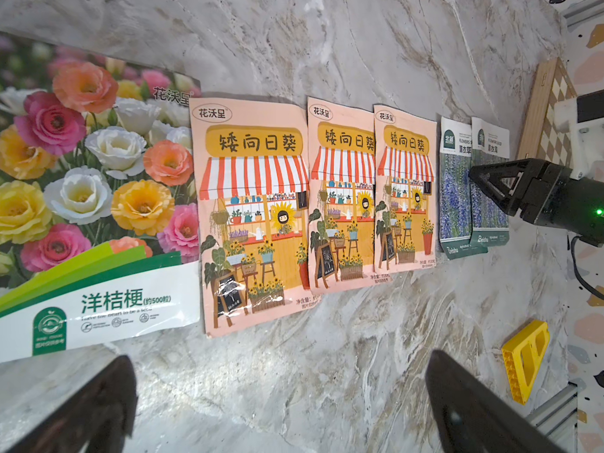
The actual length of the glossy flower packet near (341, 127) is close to 6.7 inches.
